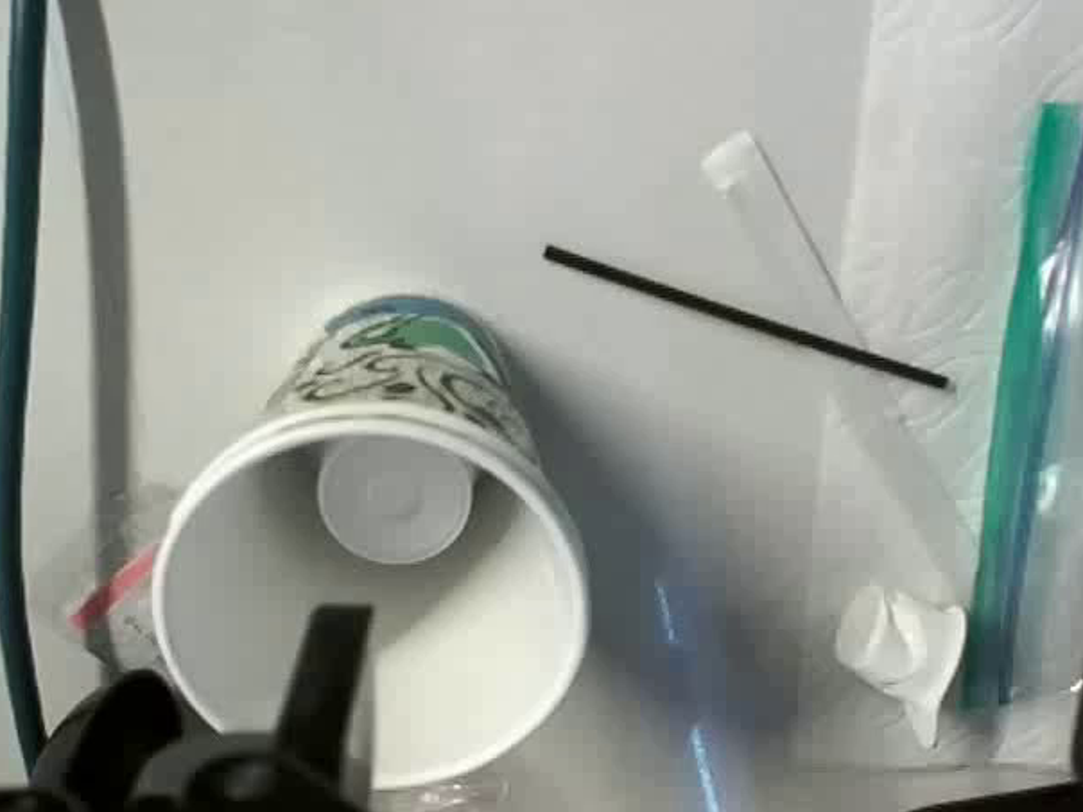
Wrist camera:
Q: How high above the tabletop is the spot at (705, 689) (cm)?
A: 0.0 centimetres.
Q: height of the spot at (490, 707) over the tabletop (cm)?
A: 10.8 centimetres.
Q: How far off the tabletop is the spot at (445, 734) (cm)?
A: 11.0 centimetres.
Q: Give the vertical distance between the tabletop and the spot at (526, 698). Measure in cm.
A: 11.3 centimetres.
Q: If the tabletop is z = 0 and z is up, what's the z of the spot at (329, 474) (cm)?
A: 3.2 centimetres.
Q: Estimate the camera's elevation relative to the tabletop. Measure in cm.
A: 35.2 centimetres.
